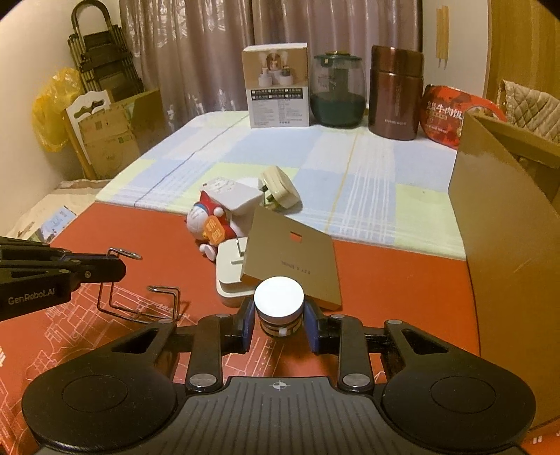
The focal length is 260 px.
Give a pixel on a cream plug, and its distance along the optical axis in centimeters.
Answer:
(280,189), 29.1 centimeters

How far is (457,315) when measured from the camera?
19.2cm

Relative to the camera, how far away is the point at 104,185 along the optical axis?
3.404 ft

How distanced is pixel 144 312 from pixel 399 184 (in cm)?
36.1

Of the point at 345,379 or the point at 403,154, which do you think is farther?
the point at 403,154

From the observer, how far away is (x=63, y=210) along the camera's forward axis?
688 millimetres

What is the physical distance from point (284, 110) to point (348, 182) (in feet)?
0.866

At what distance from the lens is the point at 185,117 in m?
1.580

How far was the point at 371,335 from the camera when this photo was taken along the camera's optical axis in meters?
0.089

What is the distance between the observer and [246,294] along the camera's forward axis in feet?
0.703

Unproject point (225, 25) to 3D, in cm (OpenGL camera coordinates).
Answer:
(-30.2, 124.0, -109.2)

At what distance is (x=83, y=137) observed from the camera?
3.225ft

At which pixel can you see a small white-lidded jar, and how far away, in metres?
[279,305], 0.136 metres

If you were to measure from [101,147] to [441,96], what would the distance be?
1.354 m

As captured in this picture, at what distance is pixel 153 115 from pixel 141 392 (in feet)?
4.212

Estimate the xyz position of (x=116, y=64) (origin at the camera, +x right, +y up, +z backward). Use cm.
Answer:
(-113.5, 124.0, -124.6)

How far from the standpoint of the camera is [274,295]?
0.141 meters

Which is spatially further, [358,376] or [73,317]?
[73,317]

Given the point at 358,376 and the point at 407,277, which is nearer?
the point at 358,376

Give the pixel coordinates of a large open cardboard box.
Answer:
(508, 245)
